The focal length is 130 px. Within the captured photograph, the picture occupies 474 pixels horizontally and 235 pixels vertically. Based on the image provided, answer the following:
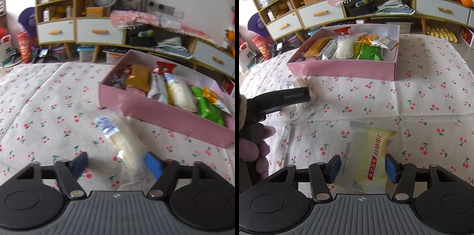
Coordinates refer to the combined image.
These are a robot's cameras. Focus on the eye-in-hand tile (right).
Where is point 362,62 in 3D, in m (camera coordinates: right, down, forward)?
(0.011, -0.097, 0.225)

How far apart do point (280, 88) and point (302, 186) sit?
242 mm

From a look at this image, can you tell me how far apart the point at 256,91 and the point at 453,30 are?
160.2 cm

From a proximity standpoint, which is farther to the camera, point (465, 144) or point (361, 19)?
point (361, 19)

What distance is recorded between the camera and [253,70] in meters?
0.431

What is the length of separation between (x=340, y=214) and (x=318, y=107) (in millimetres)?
217

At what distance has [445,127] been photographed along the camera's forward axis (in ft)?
0.580

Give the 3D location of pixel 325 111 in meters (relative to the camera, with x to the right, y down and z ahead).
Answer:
(-0.055, -0.011, 0.234)

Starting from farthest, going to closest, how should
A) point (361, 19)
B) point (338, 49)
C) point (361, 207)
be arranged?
point (361, 19) → point (338, 49) → point (361, 207)

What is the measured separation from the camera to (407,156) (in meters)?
0.169

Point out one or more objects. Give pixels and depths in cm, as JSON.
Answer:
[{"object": "yellow packet", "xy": [367, 159], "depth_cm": 11.8}]

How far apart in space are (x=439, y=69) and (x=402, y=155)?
206 millimetres

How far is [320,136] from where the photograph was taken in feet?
0.689

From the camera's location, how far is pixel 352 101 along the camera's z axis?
0.768ft

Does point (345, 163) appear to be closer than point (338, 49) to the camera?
Yes

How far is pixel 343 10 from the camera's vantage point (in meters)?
0.777

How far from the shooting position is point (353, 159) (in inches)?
4.73

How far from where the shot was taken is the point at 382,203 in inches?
1.96
